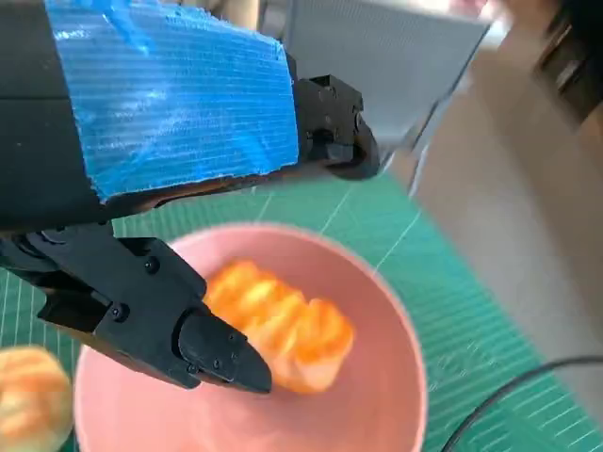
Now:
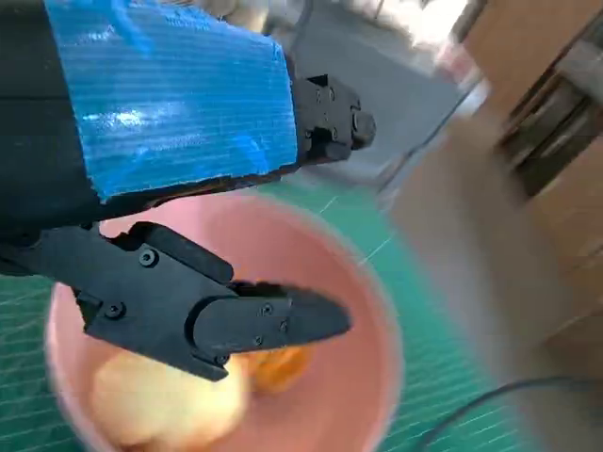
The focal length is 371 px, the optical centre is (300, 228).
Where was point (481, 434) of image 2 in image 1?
[535, 413]
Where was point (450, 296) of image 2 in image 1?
[502, 243]
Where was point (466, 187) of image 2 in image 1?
[506, 123]
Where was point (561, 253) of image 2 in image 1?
out of view
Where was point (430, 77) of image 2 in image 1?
[442, 22]
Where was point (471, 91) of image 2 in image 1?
[493, 22]
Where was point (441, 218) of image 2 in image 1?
[482, 162]
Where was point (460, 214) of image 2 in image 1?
[502, 153]
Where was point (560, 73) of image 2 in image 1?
out of view
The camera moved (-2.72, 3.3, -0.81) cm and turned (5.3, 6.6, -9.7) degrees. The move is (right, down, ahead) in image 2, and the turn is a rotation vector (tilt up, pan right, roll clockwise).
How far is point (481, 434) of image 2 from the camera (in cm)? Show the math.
Match in image 1: (535, 413)
Lens distortion: small
With the camera's turn undone = (535, 413) rotated by (-5.3, -6.6, 9.7) degrees = (454, 479)
Parallax in y = 479 - 434 = 45 px
Pixels from centre = 479 - 228 = 251 px
Depth = (focal length · move down - pixels from centre · move ahead) / parallax = (371 · 3.3 - 251 · (-0.81)) / 45 = (1224.3 - (-203.31)) / 45 = 1427.61 / 45 = 31.7 cm
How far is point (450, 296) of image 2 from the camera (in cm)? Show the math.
Match in image 1: (502, 243)
Lens distortion: small
With the camera's turn undone = (502, 243) rotated by (-5.3, -6.6, 9.7) degrees = (444, 305)
Parallax in y = 305 - 296 = 9 px, too small to triangulate
Estimated depth ≈ 149.7 cm
